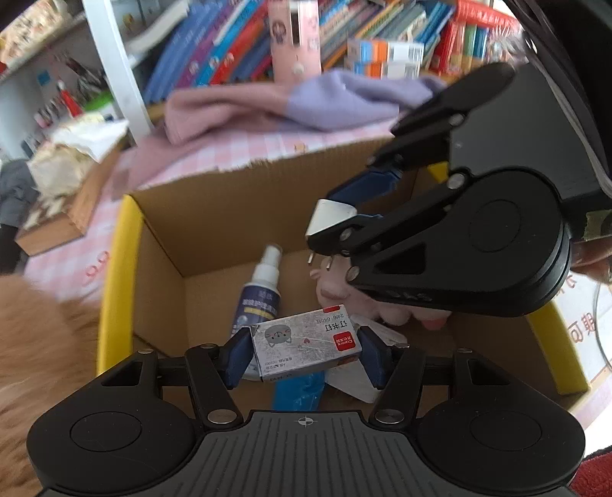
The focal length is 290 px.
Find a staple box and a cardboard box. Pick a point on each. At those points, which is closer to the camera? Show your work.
Staple box: at (306, 344), depth ≈ 13.6 cm
Cardboard box: at (214, 214), depth ≈ 21.4 cm
Depths: 13.6 < 21.4
Closer: staple box
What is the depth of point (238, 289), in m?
0.261
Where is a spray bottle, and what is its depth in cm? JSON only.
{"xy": [260, 291], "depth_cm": 22.3}
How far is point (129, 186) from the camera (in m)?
0.346
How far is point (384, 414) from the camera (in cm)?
6.1
